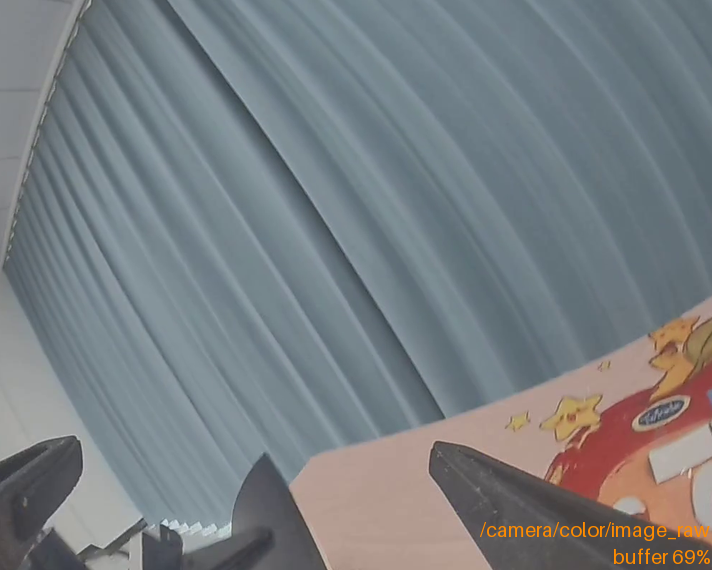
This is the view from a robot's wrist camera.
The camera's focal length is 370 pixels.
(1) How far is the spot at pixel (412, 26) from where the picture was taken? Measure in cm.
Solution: 90.3 centimetres
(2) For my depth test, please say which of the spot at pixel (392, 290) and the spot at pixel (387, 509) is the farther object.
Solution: The spot at pixel (392, 290)
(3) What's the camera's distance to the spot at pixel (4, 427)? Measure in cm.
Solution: 222.7 centimetres
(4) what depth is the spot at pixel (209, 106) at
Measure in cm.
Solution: 118.2 centimetres
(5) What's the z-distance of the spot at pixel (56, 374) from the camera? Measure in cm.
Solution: 265.6 centimetres
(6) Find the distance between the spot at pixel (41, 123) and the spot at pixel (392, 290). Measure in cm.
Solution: 237.5 centimetres
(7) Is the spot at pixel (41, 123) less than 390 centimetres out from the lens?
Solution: Yes
